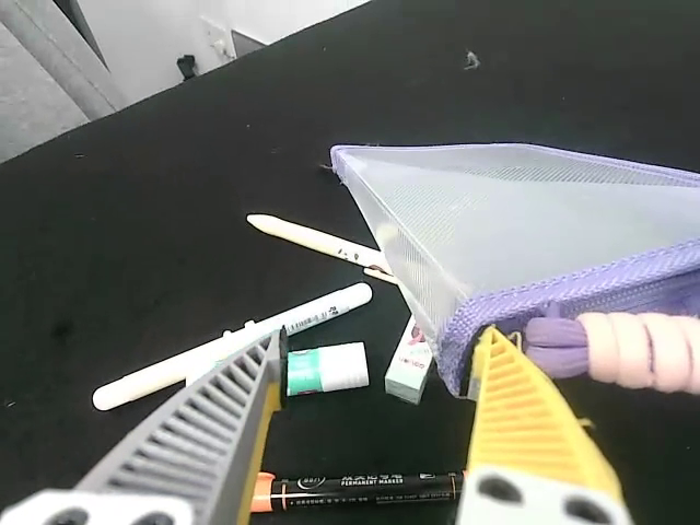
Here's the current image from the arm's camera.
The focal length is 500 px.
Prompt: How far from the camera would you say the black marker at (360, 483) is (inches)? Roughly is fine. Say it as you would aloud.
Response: eight inches

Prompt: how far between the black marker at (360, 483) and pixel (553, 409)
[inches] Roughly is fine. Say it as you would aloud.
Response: five inches

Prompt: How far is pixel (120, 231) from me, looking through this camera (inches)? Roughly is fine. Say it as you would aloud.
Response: fourteen inches

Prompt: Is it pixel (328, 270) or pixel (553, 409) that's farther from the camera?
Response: pixel (328, 270)

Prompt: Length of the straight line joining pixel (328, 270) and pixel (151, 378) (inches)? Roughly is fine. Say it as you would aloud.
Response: four inches

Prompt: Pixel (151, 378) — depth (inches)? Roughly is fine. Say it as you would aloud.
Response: ten inches

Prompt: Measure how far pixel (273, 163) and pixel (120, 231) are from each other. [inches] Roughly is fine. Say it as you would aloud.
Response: five inches

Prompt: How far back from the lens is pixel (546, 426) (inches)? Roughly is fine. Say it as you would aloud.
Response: four inches

